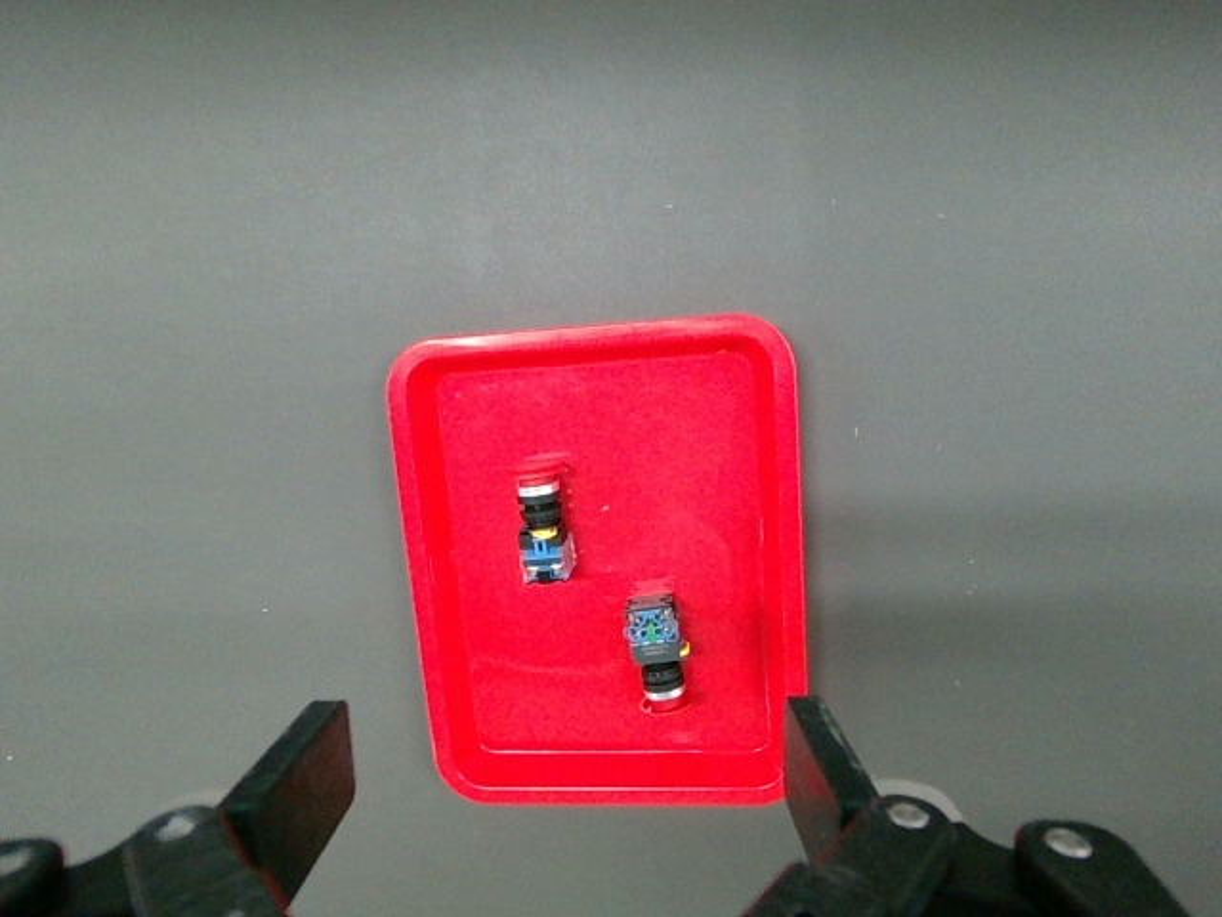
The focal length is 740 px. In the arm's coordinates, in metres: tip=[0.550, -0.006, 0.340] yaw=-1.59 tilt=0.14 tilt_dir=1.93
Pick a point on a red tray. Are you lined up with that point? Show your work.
Red tray: at (669, 419)
Where the gripper would land: (670, 486)
Error right in the picture ≈ 0.000 m
Error up in the picture ≈ 0.046 m
Picture right, in the arm's axes = (cos(yaw), sin(yaw)) = (cos(-1.59), sin(-1.59)) = (-0.019, -1.000)
Picture up, in the arm's axes = (-sin(yaw), cos(yaw)) = (1.000, -0.019)
Move = error right · picture right + error up · picture up = 0.000 · (-0.019, -1.000) + 0.046 · (1.000, -0.019) = (0.046, -0.001) m
Goal = tip + move = (0.550, -0.006) + (0.046, -0.001) = (0.596, -0.007) m
Distance to move = √(0.046² + (-0.001)²) = 0.046 m
Lined up (within 0.02 m)? 0.046 ≥ 0.02, so no
